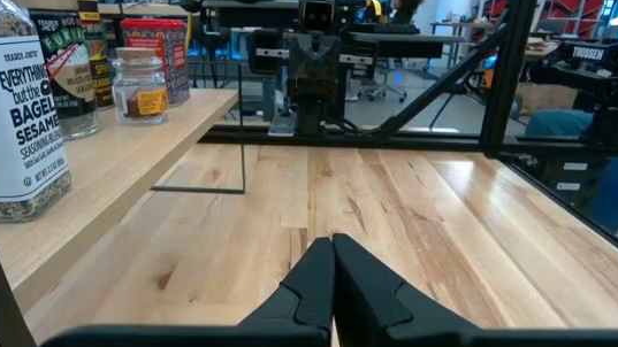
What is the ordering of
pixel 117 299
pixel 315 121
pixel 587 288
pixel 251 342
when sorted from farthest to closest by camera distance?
1. pixel 315 121
2. pixel 587 288
3. pixel 117 299
4. pixel 251 342

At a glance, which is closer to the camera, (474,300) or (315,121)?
(474,300)

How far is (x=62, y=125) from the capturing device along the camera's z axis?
0.26 m

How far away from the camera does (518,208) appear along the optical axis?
22.20 inches

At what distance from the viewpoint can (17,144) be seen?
0.499 ft

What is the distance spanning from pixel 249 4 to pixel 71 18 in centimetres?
106.9

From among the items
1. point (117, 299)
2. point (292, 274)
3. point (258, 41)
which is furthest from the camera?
point (258, 41)

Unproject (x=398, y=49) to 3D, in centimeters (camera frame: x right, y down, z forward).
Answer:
(30.4, -42.0, 128.7)

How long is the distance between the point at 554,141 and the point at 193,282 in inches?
32.50

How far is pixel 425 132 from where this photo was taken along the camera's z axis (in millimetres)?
885

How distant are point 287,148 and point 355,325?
70.9cm

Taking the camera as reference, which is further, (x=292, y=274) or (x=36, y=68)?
(x=36, y=68)

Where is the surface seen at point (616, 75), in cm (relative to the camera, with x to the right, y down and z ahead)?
(60.8, -19.4, 75.1)

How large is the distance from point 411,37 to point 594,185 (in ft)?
2.35

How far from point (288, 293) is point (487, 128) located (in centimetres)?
81.4

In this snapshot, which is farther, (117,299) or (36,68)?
(117,299)

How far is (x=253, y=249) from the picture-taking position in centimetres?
43.3

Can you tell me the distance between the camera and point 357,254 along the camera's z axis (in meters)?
0.09

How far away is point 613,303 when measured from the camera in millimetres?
367

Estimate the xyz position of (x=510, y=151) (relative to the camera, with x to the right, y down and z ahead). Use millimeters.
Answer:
(437, -48, 816)

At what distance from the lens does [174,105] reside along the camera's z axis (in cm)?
38.7

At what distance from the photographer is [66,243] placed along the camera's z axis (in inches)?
5.94

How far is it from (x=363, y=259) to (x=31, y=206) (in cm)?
15.3
